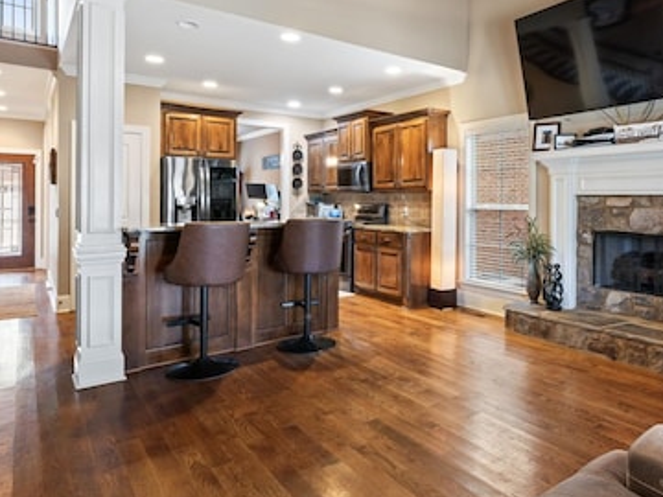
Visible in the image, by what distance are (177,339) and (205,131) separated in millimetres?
3728

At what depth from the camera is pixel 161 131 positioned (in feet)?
21.8

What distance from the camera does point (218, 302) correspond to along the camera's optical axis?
164 inches

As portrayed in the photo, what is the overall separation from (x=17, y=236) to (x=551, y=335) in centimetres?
956

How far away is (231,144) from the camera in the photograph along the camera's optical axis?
711cm

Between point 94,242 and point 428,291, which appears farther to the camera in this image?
point 428,291

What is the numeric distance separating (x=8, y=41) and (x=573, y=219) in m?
6.13

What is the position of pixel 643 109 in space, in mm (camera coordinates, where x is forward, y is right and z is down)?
(3656, 2654, -1176)

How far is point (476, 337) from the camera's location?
4.40m

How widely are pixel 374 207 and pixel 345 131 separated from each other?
1.19 metres

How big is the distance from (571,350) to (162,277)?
3279 mm

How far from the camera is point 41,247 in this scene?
31.8 ft

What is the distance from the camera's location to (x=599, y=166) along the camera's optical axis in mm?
3977

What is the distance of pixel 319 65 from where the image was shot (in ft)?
17.1

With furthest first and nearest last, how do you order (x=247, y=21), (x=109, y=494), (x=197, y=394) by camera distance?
(x=247, y=21)
(x=197, y=394)
(x=109, y=494)

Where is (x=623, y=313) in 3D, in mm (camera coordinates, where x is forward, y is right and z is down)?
(4027, 2600, 585)

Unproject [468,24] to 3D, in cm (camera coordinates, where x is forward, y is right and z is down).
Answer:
(518, 159, -259)

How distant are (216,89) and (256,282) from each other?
3.45m

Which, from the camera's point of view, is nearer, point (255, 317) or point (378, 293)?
point (255, 317)

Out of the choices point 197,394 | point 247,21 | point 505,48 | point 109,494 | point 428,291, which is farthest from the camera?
point 428,291

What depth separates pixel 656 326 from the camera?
362cm

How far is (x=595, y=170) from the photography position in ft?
13.2
